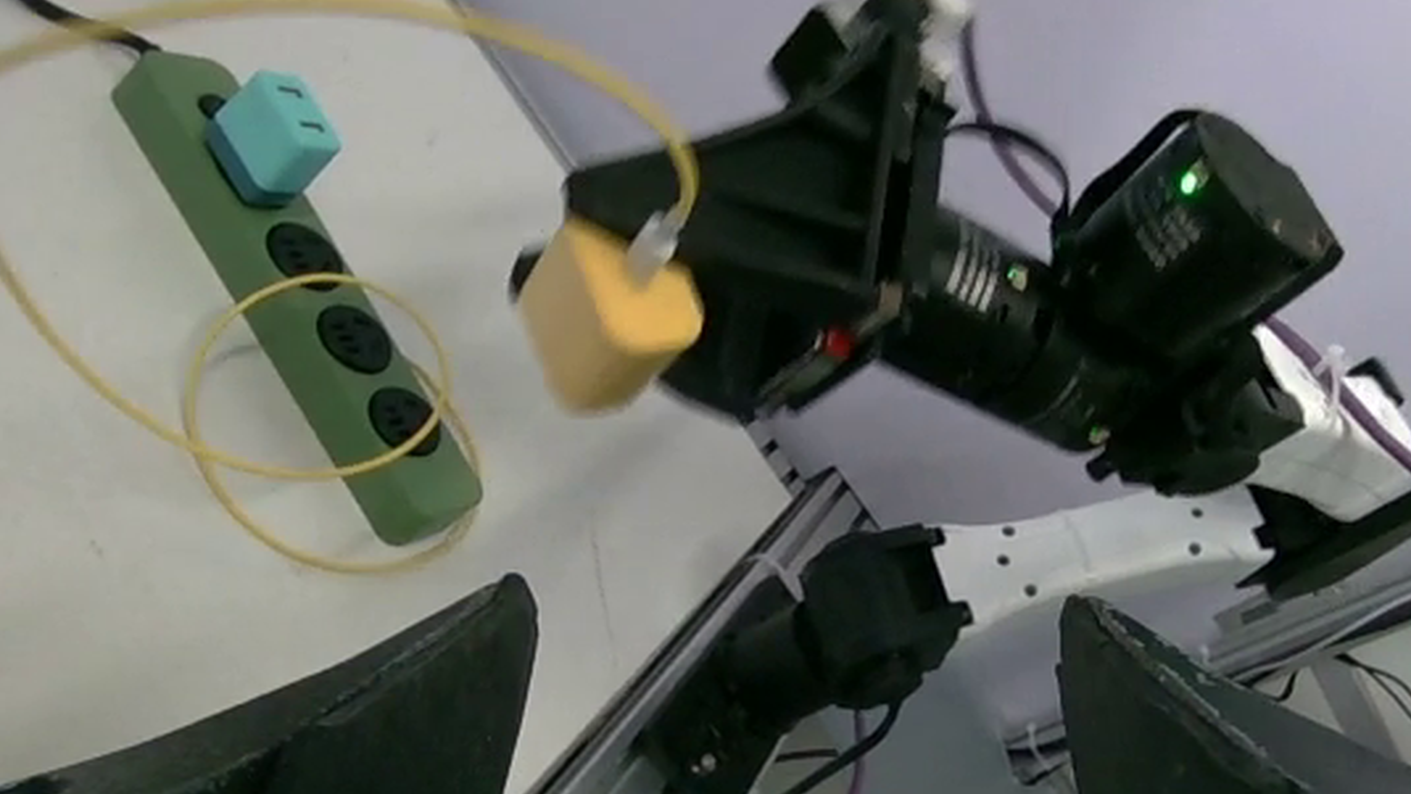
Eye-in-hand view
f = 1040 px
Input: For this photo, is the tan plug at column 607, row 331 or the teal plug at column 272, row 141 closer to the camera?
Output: Of the tan plug at column 607, row 331 and the teal plug at column 272, row 141, the lower depth value goes to the tan plug.
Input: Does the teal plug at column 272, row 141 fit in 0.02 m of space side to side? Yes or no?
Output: No
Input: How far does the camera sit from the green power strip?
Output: The distance between the camera and the green power strip comes out to 0.465 m.
